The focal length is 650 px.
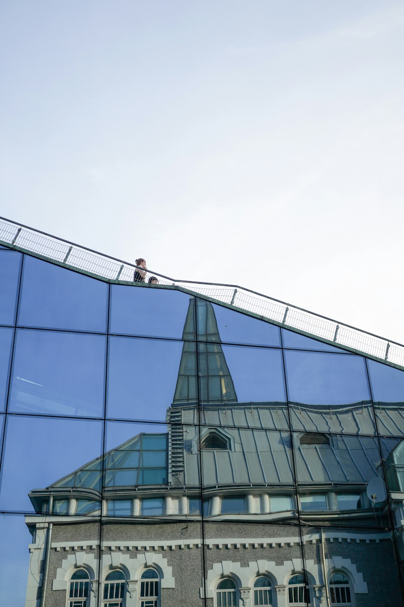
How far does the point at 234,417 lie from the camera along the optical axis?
1819 centimetres

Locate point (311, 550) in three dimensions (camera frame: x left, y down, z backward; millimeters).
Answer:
(-2858, 6450, -16969)

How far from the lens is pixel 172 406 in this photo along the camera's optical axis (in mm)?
17812

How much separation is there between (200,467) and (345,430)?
454cm

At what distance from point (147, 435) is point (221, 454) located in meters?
2.11

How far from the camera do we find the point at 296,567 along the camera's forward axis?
54.7 ft

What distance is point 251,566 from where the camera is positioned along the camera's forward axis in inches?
647

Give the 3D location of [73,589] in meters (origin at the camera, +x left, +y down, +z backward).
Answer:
(3.03, 6.75, -15.34)

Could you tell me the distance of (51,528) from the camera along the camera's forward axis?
15695mm

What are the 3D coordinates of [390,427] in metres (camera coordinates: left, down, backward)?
(-5.55, 3.65, -19.11)

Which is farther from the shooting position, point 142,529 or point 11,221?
point 11,221

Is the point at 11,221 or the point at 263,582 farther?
the point at 11,221

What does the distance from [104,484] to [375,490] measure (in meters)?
7.51

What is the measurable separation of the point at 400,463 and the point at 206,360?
6326 millimetres

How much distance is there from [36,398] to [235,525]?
6.13 meters

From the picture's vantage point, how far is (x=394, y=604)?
16750 mm

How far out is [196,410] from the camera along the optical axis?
1797cm

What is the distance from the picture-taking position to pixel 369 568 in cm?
1709

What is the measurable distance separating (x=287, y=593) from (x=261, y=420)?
4.47m

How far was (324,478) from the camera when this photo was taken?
18.0 m
